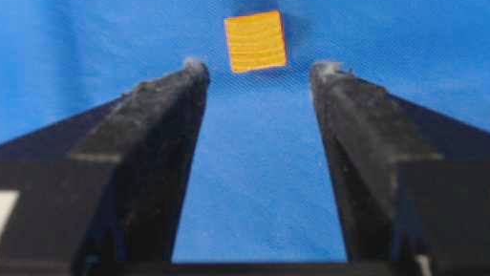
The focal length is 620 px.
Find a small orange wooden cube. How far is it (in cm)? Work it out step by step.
Position in the image: (255, 36)
Edge pixels: (228, 46), (283, 37)
Apparent size = sqrt((283 - 228)**2 + (46 - 37)**2) = 56 px
Real size ~ 2.5 cm
Distance from the camera = focal length * real size / apparent size = 620 * 2.5 / 56 = 27.7 cm
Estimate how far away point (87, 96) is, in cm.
30.5
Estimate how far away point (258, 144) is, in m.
0.303
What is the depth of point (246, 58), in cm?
27.7
